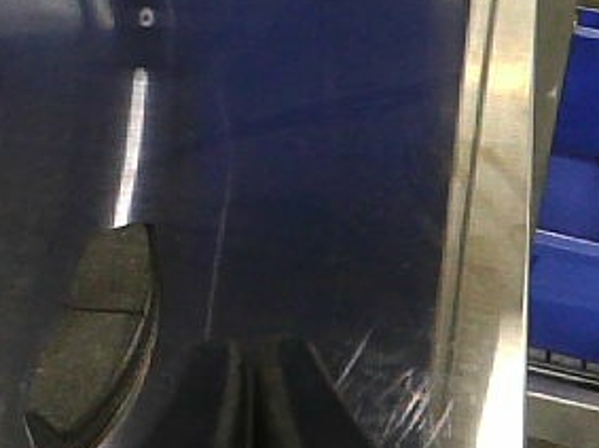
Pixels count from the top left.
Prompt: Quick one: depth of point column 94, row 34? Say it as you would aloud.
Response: fifty-six centimetres

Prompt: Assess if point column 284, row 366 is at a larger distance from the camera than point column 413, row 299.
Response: no

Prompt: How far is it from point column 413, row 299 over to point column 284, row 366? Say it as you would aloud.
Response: thirty-one centimetres

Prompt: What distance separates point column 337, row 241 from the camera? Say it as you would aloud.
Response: forty-four centimetres

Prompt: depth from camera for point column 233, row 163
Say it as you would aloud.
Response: forty-eight centimetres

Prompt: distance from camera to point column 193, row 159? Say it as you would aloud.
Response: forty-eight centimetres

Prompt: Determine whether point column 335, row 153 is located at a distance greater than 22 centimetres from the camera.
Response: yes

